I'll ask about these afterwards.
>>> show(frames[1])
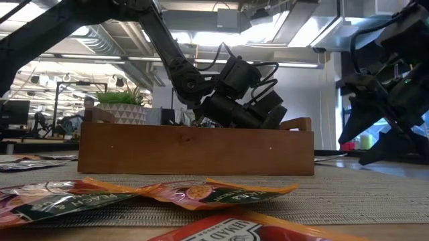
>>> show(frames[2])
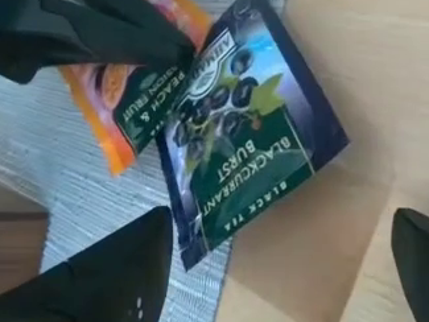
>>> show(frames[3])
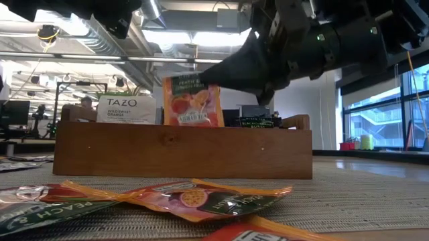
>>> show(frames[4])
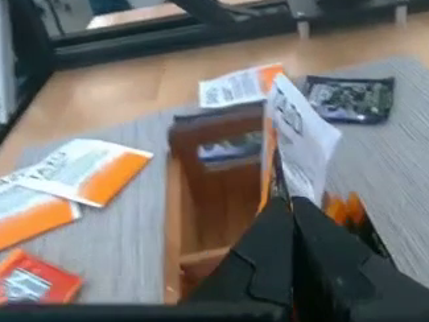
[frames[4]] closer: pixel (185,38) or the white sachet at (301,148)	the white sachet at (301,148)
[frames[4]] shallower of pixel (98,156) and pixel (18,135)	pixel (98,156)
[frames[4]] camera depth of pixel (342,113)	12.8 inches
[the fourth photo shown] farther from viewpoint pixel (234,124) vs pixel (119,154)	pixel (119,154)
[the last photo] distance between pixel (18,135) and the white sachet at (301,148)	12.4 inches
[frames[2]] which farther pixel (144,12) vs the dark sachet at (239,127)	pixel (144,12)
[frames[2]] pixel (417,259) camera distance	3.7 inches
